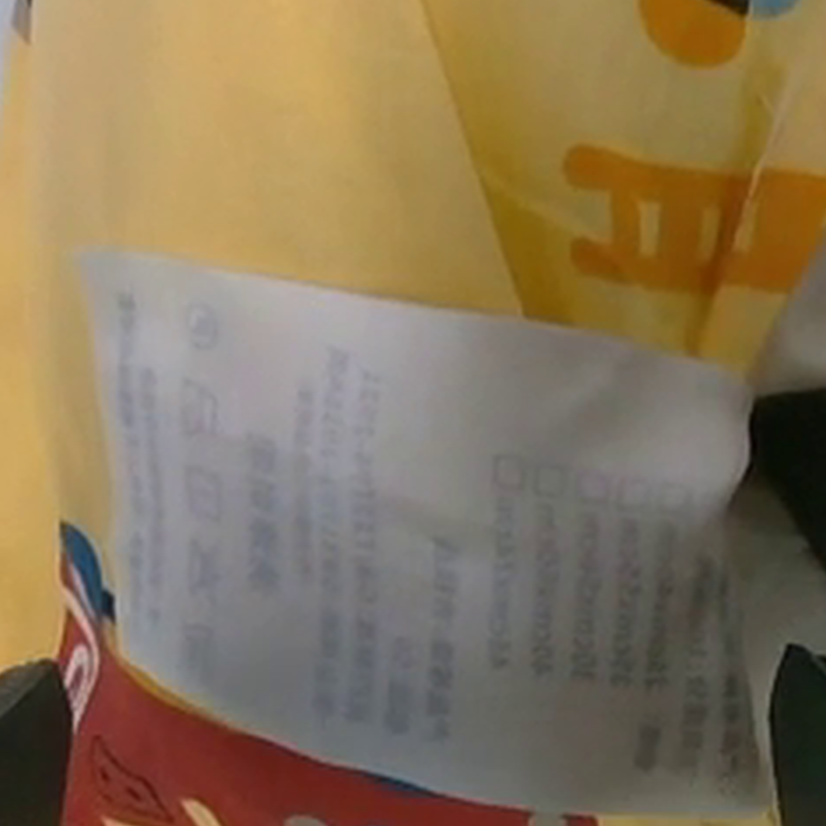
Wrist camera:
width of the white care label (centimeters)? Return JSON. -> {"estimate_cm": 7.1}
